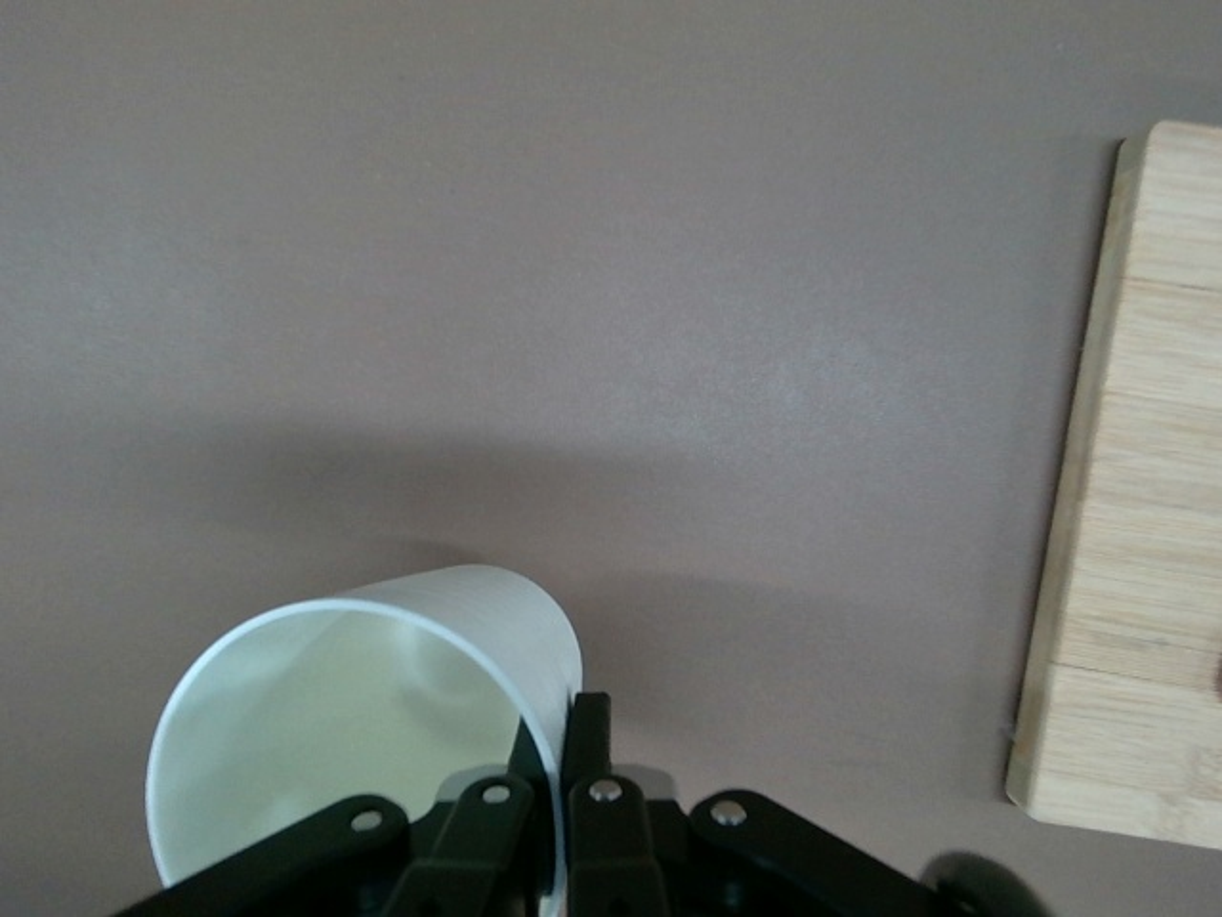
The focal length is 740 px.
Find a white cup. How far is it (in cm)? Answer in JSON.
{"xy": [392, 686], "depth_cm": 20.1}
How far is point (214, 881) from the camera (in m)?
0.096
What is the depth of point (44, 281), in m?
0.255
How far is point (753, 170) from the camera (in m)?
0.253
